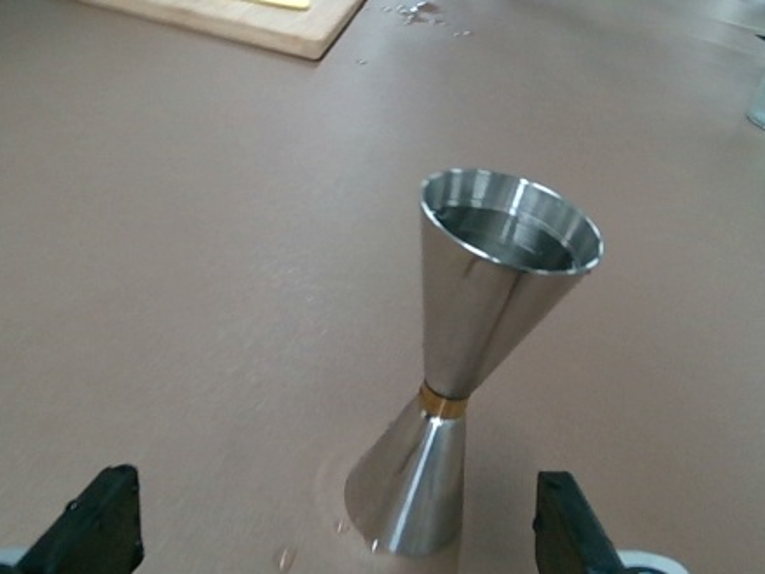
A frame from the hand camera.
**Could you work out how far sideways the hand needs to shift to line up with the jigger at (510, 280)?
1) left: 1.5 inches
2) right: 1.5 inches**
2) right: 1.5 inches

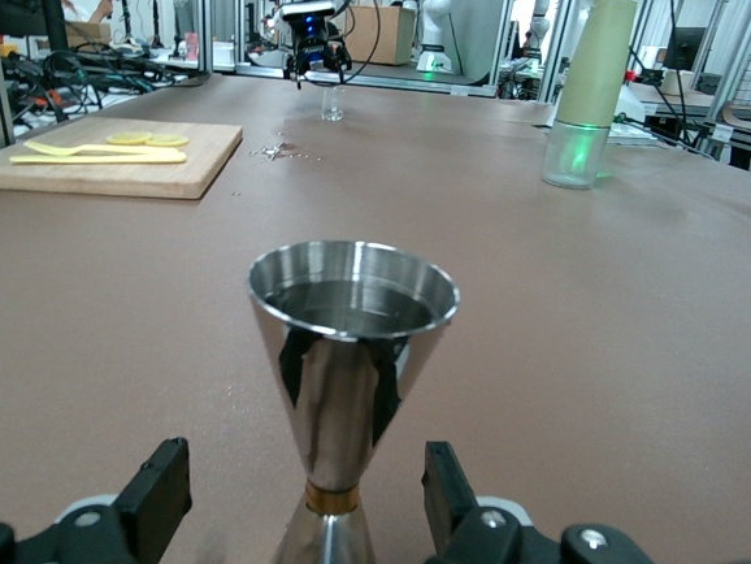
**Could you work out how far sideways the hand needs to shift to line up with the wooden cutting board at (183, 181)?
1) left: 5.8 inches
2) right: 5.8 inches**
1) left: 5.8 inches

